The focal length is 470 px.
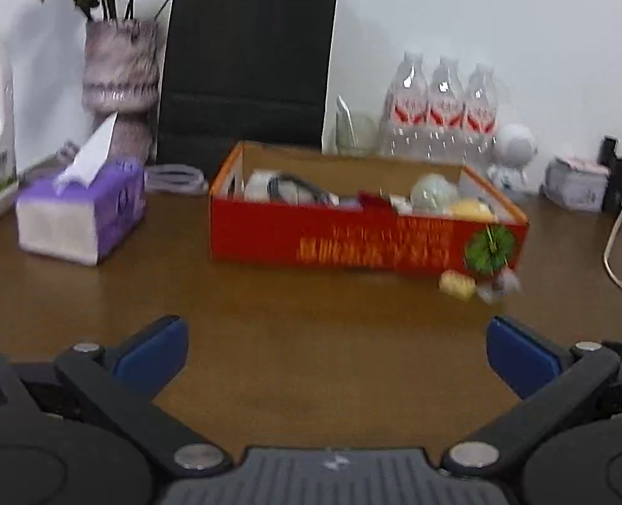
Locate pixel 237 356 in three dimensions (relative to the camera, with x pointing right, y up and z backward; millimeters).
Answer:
(-54, -76, -338)

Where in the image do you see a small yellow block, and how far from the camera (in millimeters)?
(457, 286), 444 millimeters

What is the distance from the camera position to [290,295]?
42.4 centimetres

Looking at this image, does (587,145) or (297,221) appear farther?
(587,145)

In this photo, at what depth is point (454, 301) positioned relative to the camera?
17.18 inches

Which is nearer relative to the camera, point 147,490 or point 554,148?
point 147,490

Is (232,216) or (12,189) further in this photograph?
(12,189)

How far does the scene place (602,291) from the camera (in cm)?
47.0

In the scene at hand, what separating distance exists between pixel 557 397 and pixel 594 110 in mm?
895

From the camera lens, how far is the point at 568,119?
0.766 metres

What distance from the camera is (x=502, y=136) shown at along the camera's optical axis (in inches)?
28.91

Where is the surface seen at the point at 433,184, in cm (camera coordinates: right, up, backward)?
(16.0, 8.8, -60.0)

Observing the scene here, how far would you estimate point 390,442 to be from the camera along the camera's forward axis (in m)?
0.271

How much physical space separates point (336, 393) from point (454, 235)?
8.68 inches

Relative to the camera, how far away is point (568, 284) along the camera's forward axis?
0.481 m

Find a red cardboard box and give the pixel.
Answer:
(366, 245)

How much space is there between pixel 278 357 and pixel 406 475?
0.290 meters

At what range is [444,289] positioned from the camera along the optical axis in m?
0.452

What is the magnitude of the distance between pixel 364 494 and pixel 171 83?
2.254ft
